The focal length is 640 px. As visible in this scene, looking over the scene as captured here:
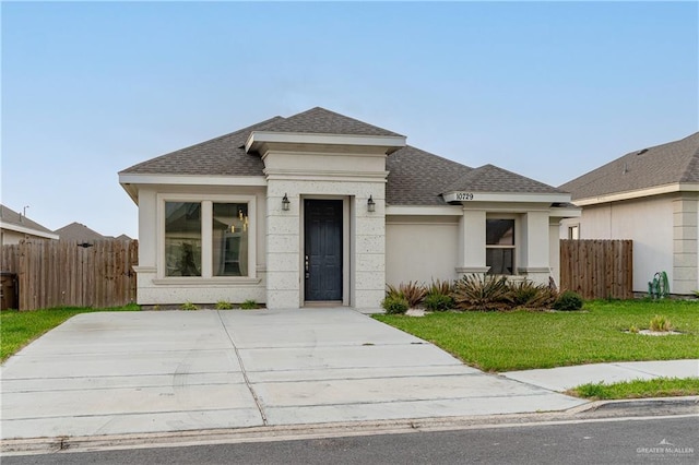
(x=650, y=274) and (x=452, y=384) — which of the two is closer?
(x=452, y=384)

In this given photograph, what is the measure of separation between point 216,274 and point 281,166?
3410 millimetres

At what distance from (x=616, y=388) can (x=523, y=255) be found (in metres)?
10.3

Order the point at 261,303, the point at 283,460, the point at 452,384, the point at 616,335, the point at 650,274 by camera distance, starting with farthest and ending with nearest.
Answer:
the point at 650,274 → the point at 261,303 → the point at 616,335 → the point at 452,384 → the point at 283,460

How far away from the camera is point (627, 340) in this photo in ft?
37.8

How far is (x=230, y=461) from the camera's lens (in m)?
5.61

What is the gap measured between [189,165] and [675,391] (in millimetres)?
12648

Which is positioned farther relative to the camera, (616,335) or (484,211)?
(484,211)

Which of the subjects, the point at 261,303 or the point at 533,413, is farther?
the point at 261,303

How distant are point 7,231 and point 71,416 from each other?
25.6 m

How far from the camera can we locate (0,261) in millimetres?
17719

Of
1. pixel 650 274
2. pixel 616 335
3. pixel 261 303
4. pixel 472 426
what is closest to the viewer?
pixel 472 426

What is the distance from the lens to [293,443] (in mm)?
6141

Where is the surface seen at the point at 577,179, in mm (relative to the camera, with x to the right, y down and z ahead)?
(9973, -2320, 27844)

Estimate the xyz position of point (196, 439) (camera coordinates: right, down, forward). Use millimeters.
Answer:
(-1505, 2029, 6234)

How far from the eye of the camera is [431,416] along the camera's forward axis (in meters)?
6.94

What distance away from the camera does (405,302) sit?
1574 centimetres

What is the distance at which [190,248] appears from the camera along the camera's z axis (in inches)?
663

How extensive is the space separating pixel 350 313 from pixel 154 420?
29.6 ft

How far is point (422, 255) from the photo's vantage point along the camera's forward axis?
17.9 m

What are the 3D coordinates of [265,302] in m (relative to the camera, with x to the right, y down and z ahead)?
(-2.23, 1.88, 16.94)

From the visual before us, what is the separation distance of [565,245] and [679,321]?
6212 millimetres

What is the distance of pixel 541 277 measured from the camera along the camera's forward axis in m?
18.0
